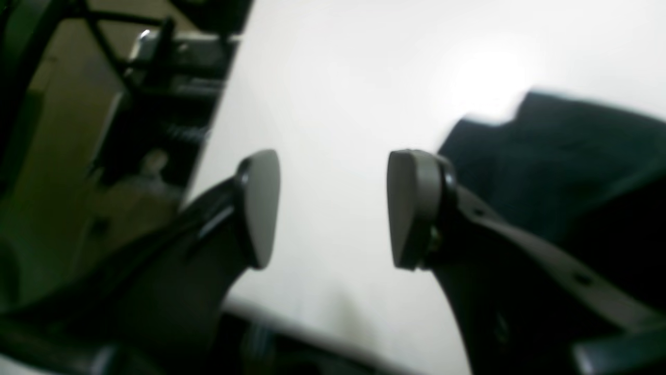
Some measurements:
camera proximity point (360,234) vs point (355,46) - Point (360,234)
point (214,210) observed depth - 78 millimetres
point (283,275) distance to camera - 222 millimetres
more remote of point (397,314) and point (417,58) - Point (417,58)
